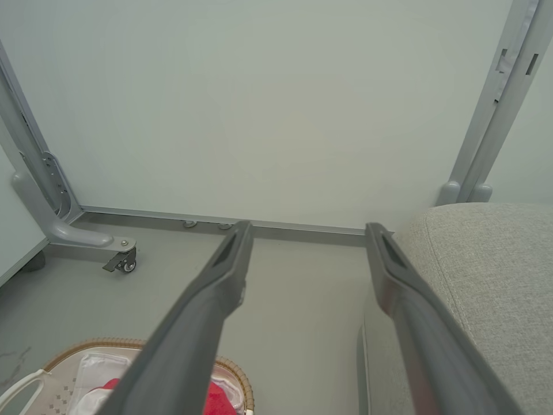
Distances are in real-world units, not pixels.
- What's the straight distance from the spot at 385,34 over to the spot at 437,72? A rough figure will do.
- About 0.12 metres.
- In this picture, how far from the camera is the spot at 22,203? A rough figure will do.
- About 0.63 metres.
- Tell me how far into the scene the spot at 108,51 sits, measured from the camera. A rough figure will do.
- About 0.56 metres.
